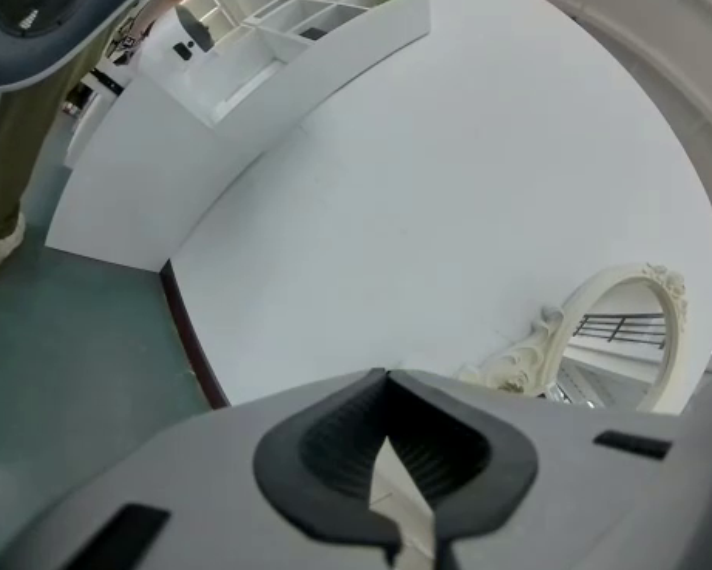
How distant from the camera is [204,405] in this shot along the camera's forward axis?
2.758 ft

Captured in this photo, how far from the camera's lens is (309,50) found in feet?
2.080

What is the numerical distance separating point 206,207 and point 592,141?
1668mm

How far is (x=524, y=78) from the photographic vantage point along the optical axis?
0.613m

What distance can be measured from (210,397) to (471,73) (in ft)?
5.747

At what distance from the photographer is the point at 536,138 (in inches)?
23.34

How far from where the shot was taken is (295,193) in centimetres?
84.6

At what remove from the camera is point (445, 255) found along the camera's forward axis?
0.664 m

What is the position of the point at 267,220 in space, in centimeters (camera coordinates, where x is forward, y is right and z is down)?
(86.9, -34.7, -24.6)

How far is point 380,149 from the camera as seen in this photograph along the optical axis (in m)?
0.764

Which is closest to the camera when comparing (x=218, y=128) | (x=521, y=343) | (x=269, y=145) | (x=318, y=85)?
(x=521, y=343)

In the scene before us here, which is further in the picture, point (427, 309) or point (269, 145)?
point (269, 145)

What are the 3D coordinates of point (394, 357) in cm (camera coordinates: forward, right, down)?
(68.2, 11.2, 21.9)

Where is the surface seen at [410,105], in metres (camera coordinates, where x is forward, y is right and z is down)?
(0.750, 0.200, -0.713)

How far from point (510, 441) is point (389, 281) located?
0.663 meters

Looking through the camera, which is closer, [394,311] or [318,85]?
[394,311]

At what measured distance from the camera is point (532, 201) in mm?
592

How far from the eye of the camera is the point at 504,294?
0.603 m

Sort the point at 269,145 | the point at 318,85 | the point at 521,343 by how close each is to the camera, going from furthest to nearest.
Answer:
the point at 269,145 > the point at 318,85 > the point at 521,343

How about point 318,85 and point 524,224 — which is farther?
point 318,85

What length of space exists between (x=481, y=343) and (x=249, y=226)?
93.2 cm

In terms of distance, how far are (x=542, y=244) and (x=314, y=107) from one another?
1073 mm

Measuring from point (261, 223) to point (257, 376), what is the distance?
0.572 metres
